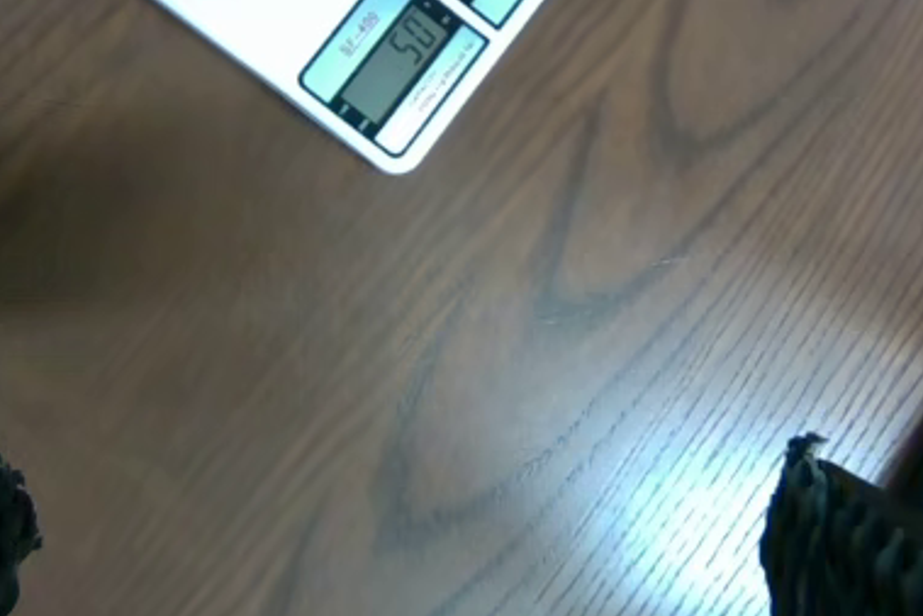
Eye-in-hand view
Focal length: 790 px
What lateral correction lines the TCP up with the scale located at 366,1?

1.7 cm to the left.

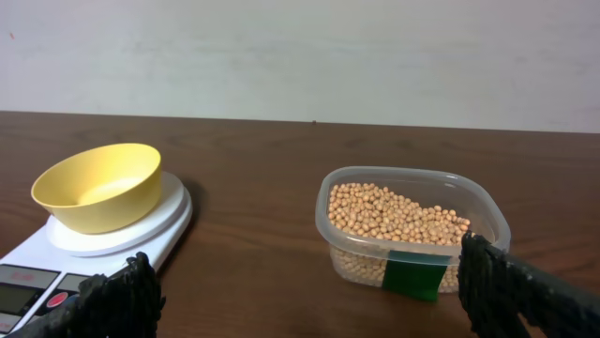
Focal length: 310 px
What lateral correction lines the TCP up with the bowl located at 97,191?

23.3 cm to the left.

